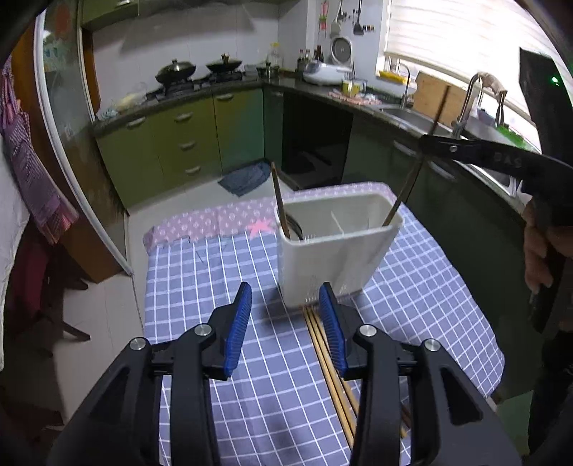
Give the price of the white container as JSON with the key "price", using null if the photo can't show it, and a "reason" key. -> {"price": null, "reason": "The price can't be told from the photo."}
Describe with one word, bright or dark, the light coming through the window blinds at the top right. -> Bright
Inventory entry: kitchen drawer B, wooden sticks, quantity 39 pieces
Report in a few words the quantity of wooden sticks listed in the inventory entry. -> 39 pieces
Pixel <248, 161>: how much farther than pixel <293, 249> in centimetres? Tell me briefly. -> Just about 163.5 centimeters.
Which is farther out, the blue rag located at <247, 177> or the white utensil holder located at <336, 247>? Tell me briefly. -> The blue rag.
Compare the depth of pixel <218, 212> and the blue checked tablecloth located at <222, 286>. Which is farther? Tell me briefly. -> Pixel <218, 212>.
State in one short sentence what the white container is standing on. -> The white container is standing on a checked tablecloth.
What's nearer the camera in this picture, pixel <224, 174> or pixel <295, 140>? Tell me briefly. -> Should be pixel <295, 140>.
